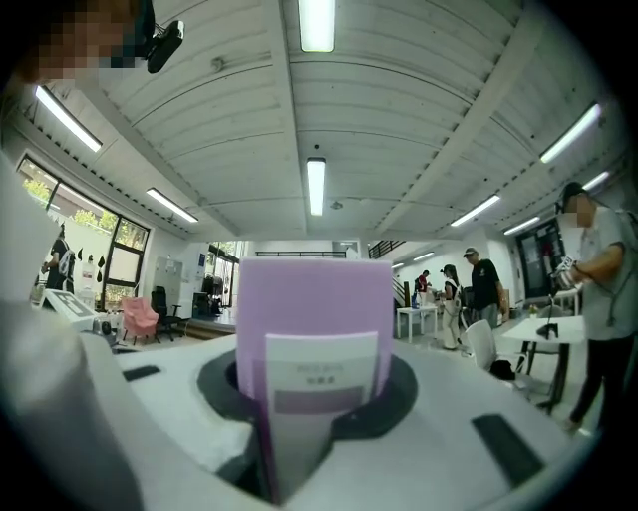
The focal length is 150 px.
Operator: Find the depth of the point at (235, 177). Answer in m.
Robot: 2.043 m
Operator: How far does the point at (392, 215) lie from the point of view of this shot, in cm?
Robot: 296.0 cm
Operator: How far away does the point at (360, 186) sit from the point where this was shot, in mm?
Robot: 2300 mm
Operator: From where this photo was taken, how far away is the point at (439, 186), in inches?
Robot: 79.3 in
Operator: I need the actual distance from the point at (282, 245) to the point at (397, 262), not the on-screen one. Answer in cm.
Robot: 422.0 cm
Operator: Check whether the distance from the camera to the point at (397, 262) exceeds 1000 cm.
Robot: No
